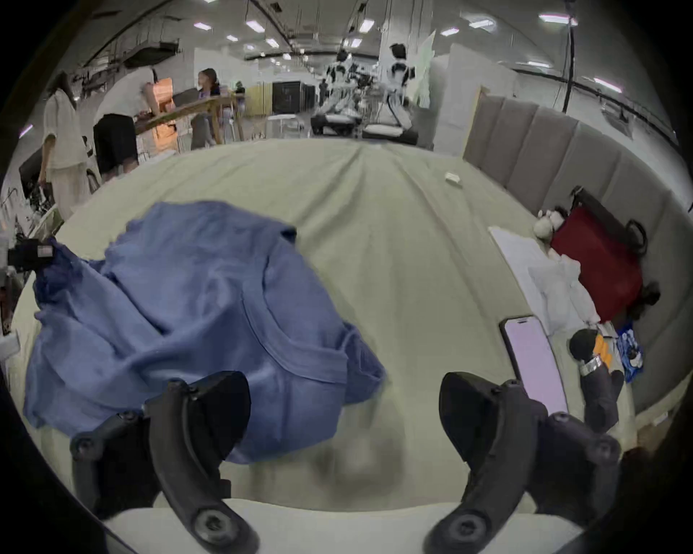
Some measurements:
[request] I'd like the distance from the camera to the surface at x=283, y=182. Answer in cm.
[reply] Around 35.0 centimetres
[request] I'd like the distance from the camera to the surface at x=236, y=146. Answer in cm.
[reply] Around 58.3 centimetres
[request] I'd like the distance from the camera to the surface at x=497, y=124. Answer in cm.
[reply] Around 47.2 centimetres
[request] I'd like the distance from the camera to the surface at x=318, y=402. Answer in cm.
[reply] Around 14.0 centimetres
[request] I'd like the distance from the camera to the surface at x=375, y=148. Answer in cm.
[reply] Around 59.9 centimetres
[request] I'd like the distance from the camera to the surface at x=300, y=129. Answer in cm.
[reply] Around 308.3 centimetres
